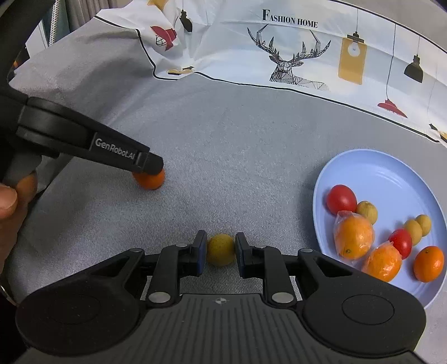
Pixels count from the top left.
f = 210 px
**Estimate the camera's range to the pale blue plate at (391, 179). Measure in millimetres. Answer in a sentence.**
From the viewpoint of this photo, the pale blue plate at (391, 179) is 206 mm away.

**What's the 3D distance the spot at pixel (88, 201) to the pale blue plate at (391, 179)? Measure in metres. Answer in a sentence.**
In the real scene, the spot at pixel (88, 201) and the pale blue plate at (391, 179) are separated by 0.389 m, point to point.

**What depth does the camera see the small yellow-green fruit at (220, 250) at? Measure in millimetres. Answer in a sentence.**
In this image, the depth of the small yellow-green fruit at (220, 250) is roughly 135 mm.

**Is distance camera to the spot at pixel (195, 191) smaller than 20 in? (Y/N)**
Y.

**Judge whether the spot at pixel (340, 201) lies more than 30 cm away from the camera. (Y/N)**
N.

